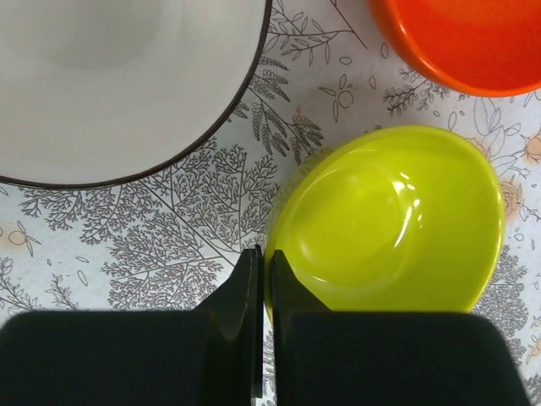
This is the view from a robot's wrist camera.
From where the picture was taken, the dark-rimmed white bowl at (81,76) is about 14.8cm away.
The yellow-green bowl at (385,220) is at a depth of 18.9cm.
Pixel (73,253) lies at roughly 16.9cm from the camera.
